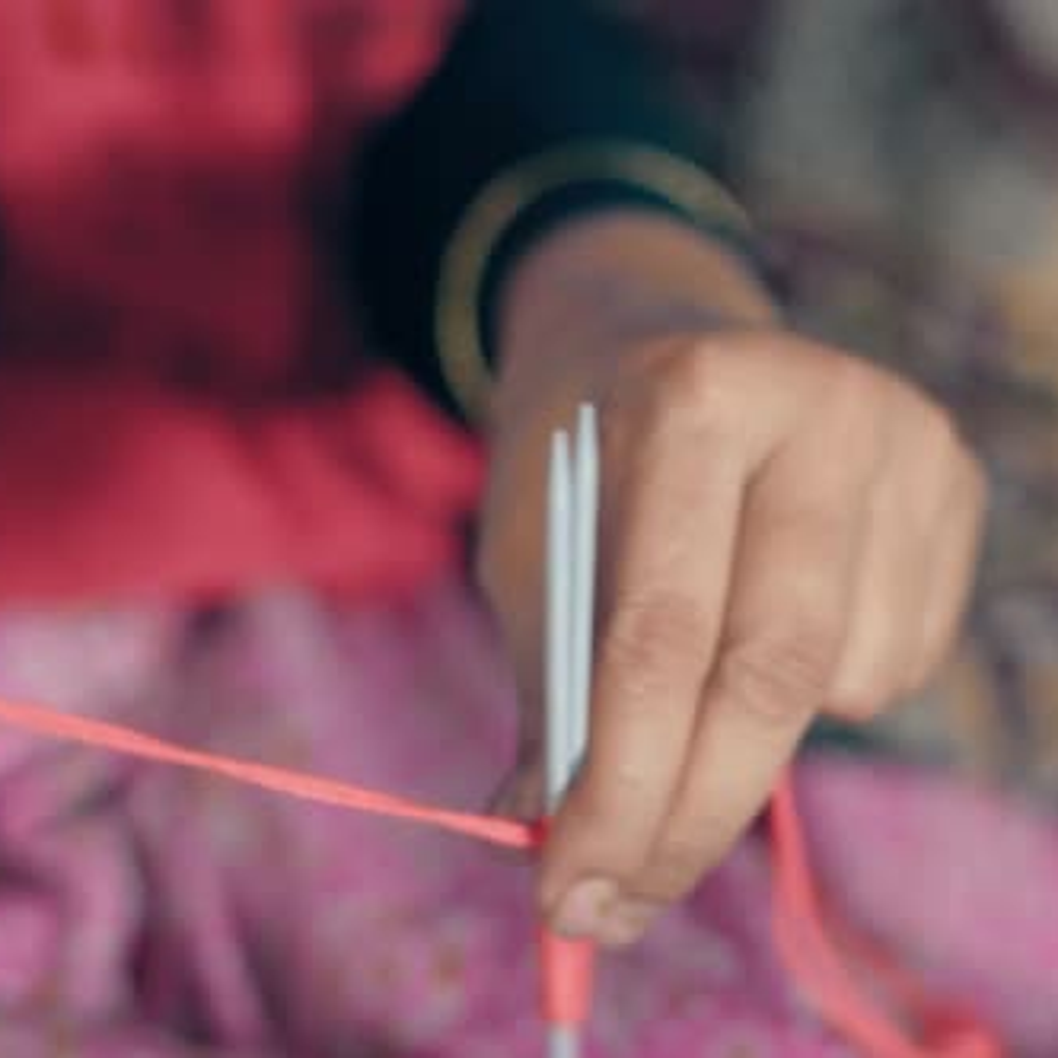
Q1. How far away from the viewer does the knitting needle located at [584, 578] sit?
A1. About 0.451 m.

